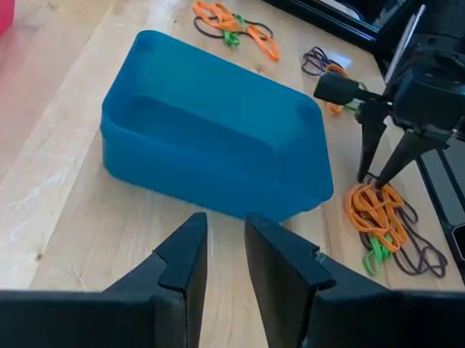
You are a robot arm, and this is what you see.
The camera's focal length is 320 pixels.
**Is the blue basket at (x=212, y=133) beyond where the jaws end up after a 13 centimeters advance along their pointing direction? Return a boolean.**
true

